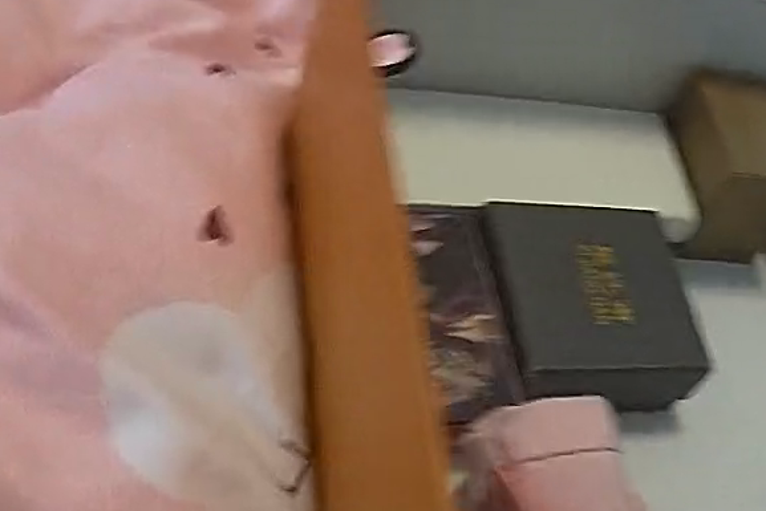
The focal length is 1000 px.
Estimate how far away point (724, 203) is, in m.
0.399
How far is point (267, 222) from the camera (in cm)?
34.6
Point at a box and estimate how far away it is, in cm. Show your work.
Location: (602, 320)
Endpoints: (573, 206), (625, 410)
Apparent span = sqrt((625 - 573)^2 + (410 - 206)^2) = 211 px
True span ≈ 8.0 cm
Depth = focal length * true span / apparent span = 1000 * 8.0 / 211 = 37.9 cm
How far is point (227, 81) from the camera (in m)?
0.374
